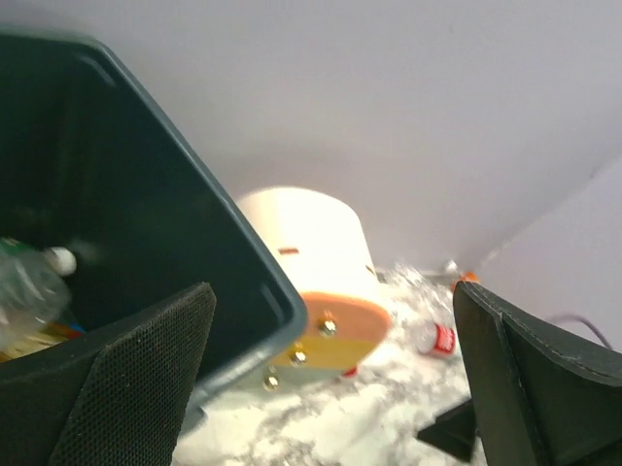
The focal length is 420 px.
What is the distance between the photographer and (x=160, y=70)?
435mm

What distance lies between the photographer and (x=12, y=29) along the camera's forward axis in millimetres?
338

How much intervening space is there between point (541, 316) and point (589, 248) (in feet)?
0.639

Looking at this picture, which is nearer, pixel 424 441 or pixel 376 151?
pixel 424 441

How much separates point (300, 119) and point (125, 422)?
0.476 metres

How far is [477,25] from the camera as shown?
482mm

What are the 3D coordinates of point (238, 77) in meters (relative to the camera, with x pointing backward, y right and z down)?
(-0.463, -0.076, -0.167)

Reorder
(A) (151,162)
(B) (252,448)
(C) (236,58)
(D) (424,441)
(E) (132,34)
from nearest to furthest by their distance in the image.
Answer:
(A) (151,162) < (E) (132,34) < (C) (236,58) < (D) (424,441) < (B) (252,448)

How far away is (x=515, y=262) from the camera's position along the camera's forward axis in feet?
3.387

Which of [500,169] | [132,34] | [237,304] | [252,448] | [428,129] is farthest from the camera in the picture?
[500,169]

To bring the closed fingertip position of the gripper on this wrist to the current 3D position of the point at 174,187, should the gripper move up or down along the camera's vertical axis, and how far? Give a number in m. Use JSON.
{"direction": "up", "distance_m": 0.057}

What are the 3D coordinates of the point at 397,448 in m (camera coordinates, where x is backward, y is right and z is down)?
(-0.672, 0.143, 0.353)

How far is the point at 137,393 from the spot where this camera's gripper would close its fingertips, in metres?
0.070

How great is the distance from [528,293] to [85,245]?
0.948m

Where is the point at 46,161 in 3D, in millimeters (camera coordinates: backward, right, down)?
(-432, -255, -69)

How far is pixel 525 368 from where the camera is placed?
0.285 ft

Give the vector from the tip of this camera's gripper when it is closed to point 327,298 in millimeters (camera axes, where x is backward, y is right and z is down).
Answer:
(-308, 11, 51)

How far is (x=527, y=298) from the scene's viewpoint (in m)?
0.994

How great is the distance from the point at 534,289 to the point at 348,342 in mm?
669

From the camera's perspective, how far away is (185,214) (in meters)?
0.356

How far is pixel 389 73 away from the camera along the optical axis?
19.96 inches

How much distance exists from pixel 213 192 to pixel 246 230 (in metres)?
0.041

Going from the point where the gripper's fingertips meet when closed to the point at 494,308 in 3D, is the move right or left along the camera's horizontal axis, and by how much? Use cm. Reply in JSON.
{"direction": "right", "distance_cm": 4.2}

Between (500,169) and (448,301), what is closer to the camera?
(500,169)

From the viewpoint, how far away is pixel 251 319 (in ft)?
1.081

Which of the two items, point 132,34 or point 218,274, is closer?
point 218,274

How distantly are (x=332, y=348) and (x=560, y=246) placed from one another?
703mm
